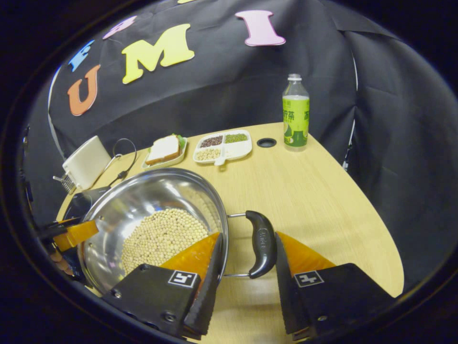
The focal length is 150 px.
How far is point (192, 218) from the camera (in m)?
0.224
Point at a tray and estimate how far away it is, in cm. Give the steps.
Pixel: (235, 150)
Endpoints: (193, 153), (251, 143)
Size in pixels = sqrt((251 - 193)**2 + (153 - 143)**2) = 59 px
Real size ~ 16.9 cm
Depth = focal length * real size / size in pixels = 150 * 16.9 / 59 = 43.0 cm
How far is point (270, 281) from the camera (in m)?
0.150
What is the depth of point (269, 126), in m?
0.519
